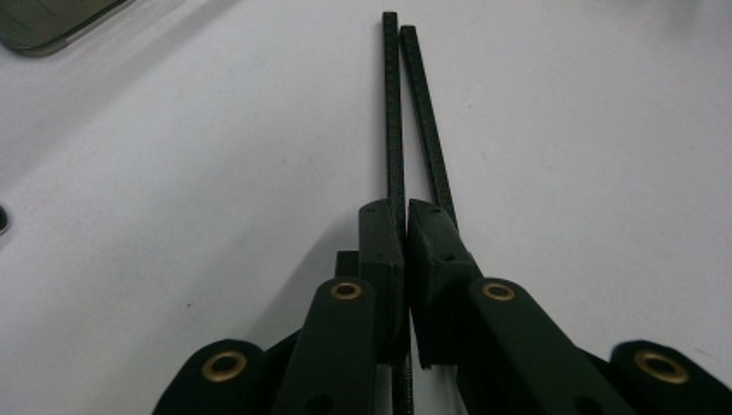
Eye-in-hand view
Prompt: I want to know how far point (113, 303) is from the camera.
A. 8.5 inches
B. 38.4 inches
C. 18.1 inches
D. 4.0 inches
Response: D

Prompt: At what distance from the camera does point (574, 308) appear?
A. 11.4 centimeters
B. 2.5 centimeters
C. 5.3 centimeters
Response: A

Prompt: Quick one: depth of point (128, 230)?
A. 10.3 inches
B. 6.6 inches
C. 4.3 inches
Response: C

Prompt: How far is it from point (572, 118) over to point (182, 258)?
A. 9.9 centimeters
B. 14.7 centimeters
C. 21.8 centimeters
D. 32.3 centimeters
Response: B

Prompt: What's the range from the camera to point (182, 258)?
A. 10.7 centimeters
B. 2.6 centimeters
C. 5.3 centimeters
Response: A

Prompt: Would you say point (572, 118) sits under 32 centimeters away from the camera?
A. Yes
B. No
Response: A

